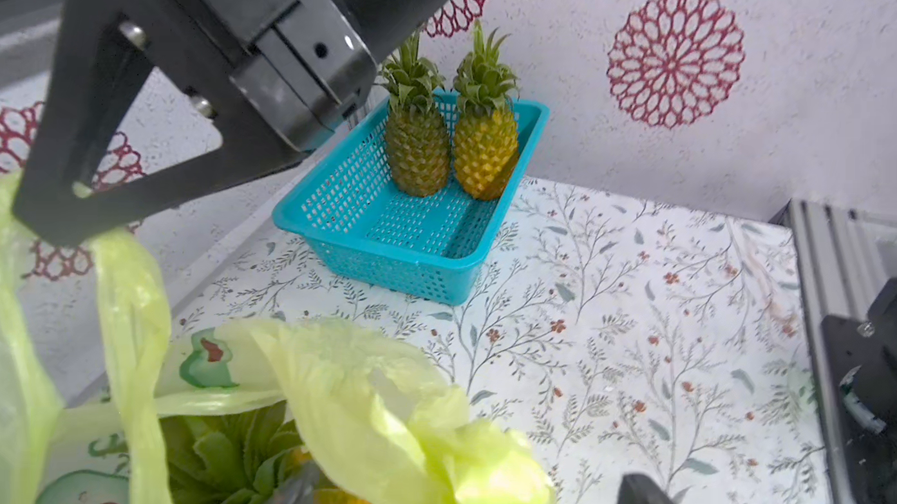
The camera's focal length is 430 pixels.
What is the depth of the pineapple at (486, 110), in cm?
58.1
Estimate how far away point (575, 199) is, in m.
0.656
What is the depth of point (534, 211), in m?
0.640
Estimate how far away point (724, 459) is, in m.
0.392
